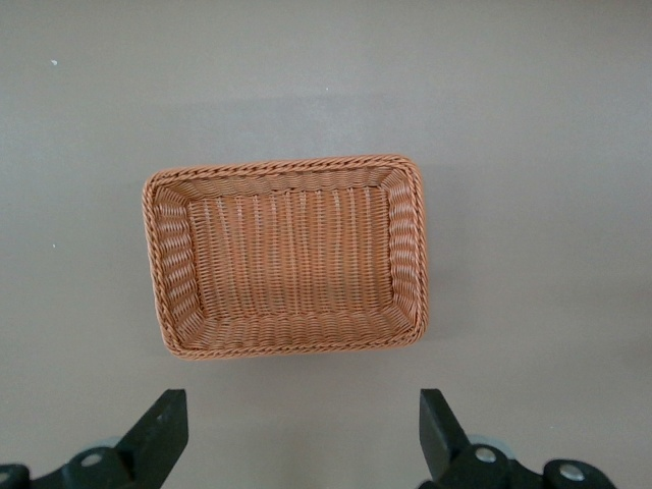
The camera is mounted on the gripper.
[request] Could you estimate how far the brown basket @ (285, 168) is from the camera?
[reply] About 47.7 centimeters.
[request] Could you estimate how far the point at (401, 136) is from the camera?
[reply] About 53.2 centimeters.
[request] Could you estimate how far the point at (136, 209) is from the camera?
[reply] About 54.2 centimeters.
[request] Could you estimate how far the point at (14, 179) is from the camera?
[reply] About 53.5 centimeters.
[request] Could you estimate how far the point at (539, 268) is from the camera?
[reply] About 56.0 centimeters.
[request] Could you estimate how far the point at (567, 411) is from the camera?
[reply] About 59.1 centimeters.
